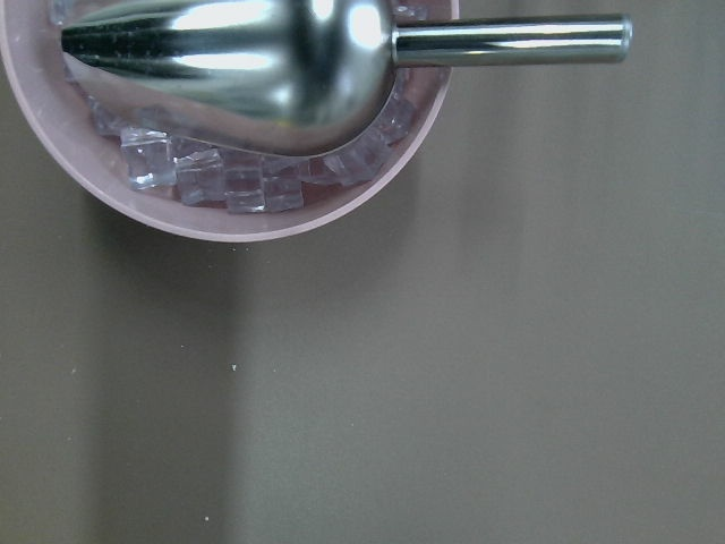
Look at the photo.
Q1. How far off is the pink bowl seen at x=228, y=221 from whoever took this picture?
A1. 26.8 centimetres.

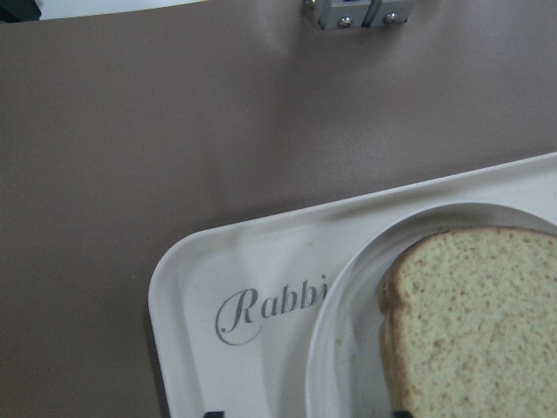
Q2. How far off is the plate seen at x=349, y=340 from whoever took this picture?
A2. 22.5 centimetres.

